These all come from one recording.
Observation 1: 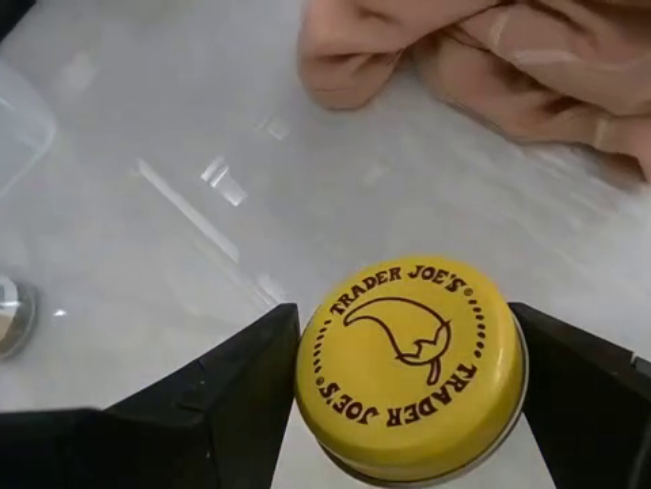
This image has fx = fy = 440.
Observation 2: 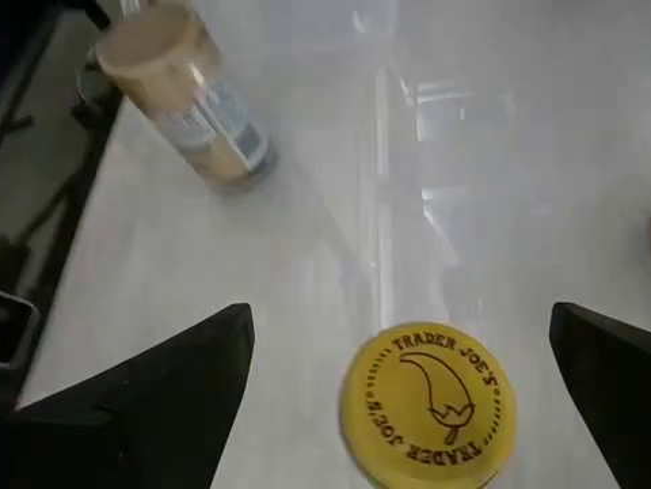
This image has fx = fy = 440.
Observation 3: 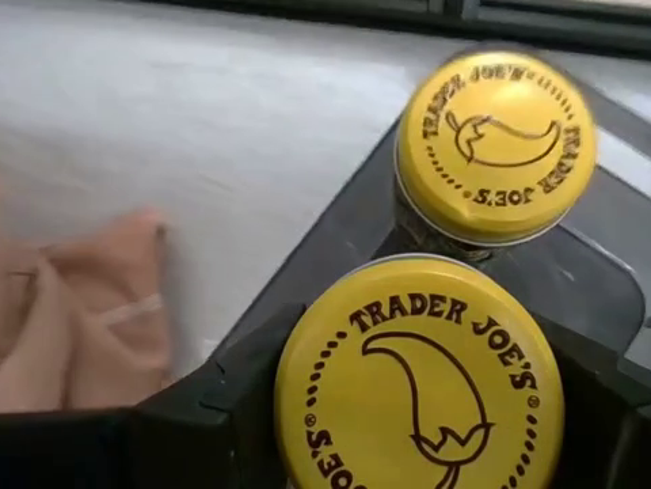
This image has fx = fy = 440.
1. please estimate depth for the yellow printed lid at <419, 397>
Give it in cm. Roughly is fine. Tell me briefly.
Close to 7 cm.
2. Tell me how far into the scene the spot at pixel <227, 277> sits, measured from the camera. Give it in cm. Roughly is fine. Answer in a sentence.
Its depth is about 22 cm.
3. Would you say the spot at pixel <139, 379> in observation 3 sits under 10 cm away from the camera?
no
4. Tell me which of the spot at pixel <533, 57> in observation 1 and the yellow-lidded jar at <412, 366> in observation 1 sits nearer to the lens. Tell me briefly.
Closer: the yellow-lidded jar at <412, 366> in observation 1
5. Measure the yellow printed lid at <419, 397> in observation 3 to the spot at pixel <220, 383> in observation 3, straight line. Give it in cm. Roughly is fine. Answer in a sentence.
The distance is about 3 cm.
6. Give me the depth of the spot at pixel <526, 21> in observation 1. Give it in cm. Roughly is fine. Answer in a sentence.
I'd estimate 20 cm.
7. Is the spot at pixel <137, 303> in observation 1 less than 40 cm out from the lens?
yes
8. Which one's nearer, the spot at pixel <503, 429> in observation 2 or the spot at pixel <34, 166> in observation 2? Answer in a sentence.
The spot at pixel <503, 429> in observation 2 is the nearer one.
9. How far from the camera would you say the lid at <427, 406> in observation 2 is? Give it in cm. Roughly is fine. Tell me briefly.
Maybe 12 cm.
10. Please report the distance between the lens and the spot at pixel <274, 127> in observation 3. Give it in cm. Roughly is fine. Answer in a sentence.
The camera is 24 cm from the spot at pixel <274, 127> in observation 3.
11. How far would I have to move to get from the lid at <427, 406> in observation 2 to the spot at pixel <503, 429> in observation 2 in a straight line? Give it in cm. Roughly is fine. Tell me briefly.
Around 2 cm, point to point.
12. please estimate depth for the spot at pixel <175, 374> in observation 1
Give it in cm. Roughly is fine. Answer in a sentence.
The spot at pixel <175, 374> in observation 1 sits about 7 cm away.
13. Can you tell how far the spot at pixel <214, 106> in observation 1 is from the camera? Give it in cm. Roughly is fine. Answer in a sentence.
Its depth is about 33 cm.
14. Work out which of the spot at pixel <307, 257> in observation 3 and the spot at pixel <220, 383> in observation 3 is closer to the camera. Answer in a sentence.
The spot at pixel <220, 383> in observation 3 is closer to the camera.
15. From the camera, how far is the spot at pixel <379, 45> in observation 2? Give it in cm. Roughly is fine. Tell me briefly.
36 cm, roughly.
